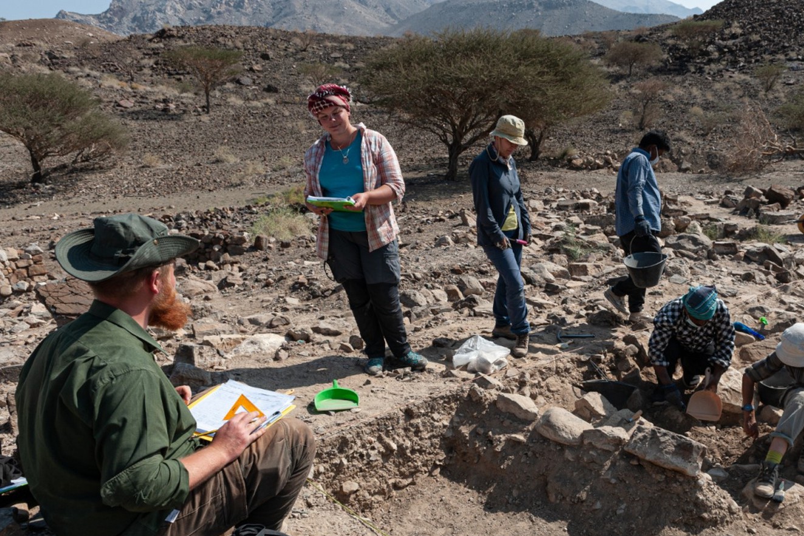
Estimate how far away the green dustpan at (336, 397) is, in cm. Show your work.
Edge pixels: (314, 398), (358, 398)
Real size ≈ 27.9 cm
Size in pixels = 358 − 314 = 44 px
Focal length ≈ 640 px
Distance = focal length × real size ÷ size in pixels = 640 × 27.9 ÷ 44 = 405.8 cm
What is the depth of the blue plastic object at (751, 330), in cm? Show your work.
Edge pixels: (732, 324), (765, 337)
Real size ≈ 28.8 cm
Size in pixels = √((765 − 732)² + (337 − 324)²) = 35 px
Distance = focal length × real size ÷ size in pixels = 640 × 28.8 ÷ 35 = 526.6 cm
